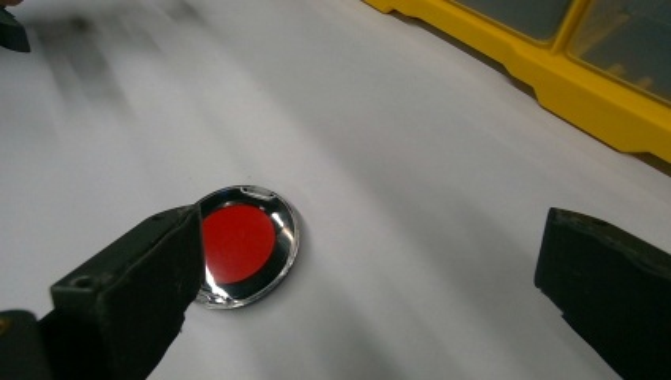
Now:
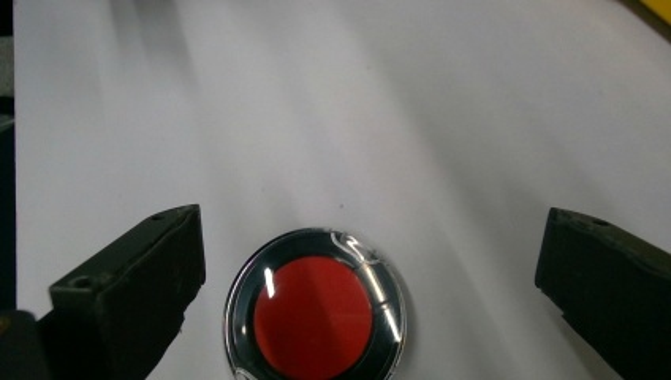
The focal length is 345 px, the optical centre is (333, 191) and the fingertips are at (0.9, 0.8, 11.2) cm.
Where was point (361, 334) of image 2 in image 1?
[267, 245]
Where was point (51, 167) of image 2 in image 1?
[13, 194]
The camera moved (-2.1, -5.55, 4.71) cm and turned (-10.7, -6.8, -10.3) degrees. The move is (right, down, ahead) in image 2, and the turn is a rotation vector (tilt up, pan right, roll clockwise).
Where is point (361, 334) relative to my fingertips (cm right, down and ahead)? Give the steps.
Match in image 1: (267, 245)
Lens distortion: small
Corrected for the turn = (267, 245) rotated by (10.7, 6.8, 10.3) degrees = (306, 171)
Shift in y = 171 − 334 = -163 px
Pixels from centre = 171 − 191 = -20 px
Depth = (focal length × move down − pixels from centre × move ahead) / shift = (345 × (-5.55) − (-20) × 4.71) / (-163) = (-1914.75 − (-94.2)) / (-163) = -1820.55 / (-163) = 11.2 cm
Right of the camera = (x − centre x) × depth / focal length = (361 − 333) × 11.2 / 345 = 0.9 cm
Down from the camera = (y − centre y) × depth / focal length = (334 − 191) × 11.2 / 345 = 4.6 cm
From the fingertips = (right, down, depth) − fingertips = (0.9, 4.6, 11.2) − (0.9, 0.8, 11.2) = (0.0, 3.8, 0.0) cm
If I closed now, would that point be between the fingertips? no
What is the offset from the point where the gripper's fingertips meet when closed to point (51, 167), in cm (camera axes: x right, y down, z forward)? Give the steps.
Match in image 1: (13, 194)
Lens distortion: small
Corrected for the turn = (13, 194) rotated by (10.7, 6.8, 10.3) degrees = (84, 81)
Shift in y = 81 − 167 = -86 px
Pixels from centre = 81 − 191 = -110 px
Depth = (focal length × move down − pixels from centre × move ahead) / shift = (345 × (-5.55) − (-110) × 4.71) / (-86) = (-1914.75 − (-518.1)) / (-86) = -1396.65 / (-86) = 16.2 cm
Right of the camera ≈ -13.4 cm
Down from the camera ≈ -1.1 cm
From the fingertips = (right, down, depth) − fingertips = (-13.4, -1.1, 16.2) − (0.9, 0.8, 11.2) = (-14.3, -1.9, 5.0) cm
If I closed now, would that point be between the fingertips? no
